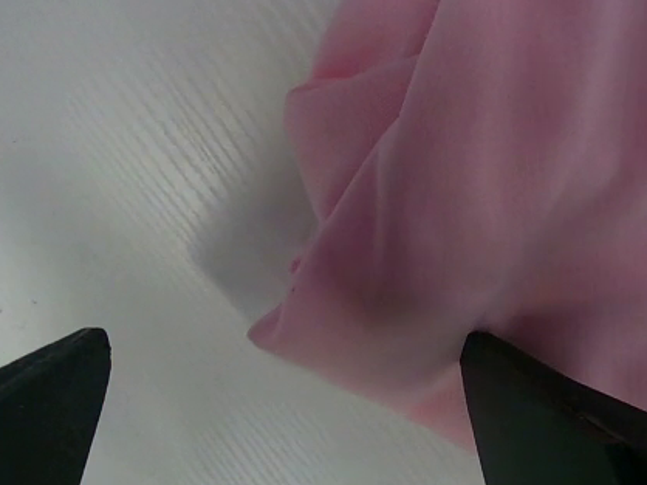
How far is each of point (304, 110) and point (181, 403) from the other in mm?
110

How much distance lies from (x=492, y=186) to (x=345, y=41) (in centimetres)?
5.2

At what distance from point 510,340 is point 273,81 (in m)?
0.09

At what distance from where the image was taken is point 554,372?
0.363 ft

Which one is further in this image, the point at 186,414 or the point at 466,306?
the point at 186,414

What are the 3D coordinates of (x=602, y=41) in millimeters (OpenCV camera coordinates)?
(49, -35, 108)

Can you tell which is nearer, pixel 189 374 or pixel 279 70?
pixel 279 70

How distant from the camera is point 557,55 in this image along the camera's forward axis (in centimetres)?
10.7

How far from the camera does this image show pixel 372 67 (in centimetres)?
13.3

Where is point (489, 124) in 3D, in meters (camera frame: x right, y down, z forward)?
(0.029, -0.021, 0.108)

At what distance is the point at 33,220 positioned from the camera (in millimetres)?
184

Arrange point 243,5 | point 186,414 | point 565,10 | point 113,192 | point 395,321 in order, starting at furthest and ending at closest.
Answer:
point 186,414
point 113,192
point 243,5
point 395,321
point 565,10

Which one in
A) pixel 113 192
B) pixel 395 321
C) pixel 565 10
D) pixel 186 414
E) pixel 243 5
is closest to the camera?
pixel 565 10

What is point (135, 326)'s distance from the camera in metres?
0.19

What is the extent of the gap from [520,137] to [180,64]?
93 mm

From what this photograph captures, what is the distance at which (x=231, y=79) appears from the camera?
0.16m

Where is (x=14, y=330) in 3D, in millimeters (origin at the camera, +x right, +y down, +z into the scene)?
(-104, 30, 199)

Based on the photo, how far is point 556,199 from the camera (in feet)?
0.37

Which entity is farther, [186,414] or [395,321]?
[186,414]

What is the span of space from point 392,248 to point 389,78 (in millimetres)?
35

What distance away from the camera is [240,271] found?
0.18m

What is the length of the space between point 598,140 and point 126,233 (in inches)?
5.09

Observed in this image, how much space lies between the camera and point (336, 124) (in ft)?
0.44
